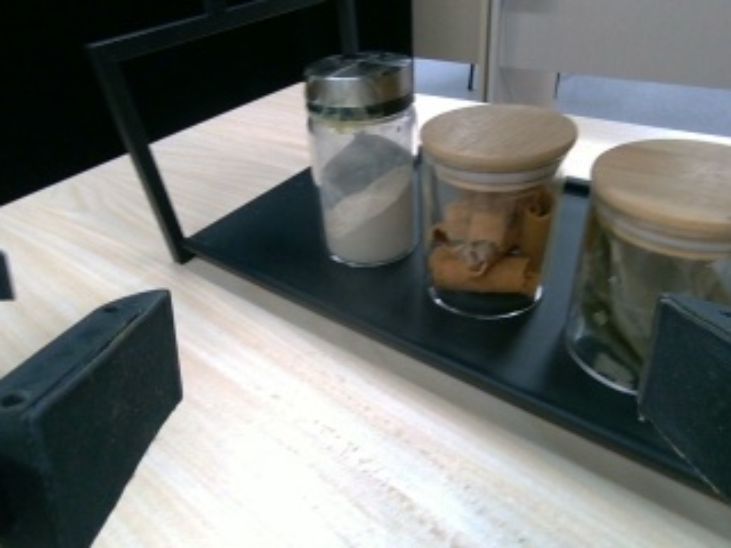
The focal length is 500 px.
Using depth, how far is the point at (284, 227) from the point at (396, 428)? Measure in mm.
213 mm
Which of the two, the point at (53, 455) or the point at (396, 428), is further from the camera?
The point at (396, 428)
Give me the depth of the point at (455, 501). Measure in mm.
200 mm
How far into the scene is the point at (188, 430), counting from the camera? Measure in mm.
239 mm
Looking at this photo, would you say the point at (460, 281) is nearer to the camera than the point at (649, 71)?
Yes
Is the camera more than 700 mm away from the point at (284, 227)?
No
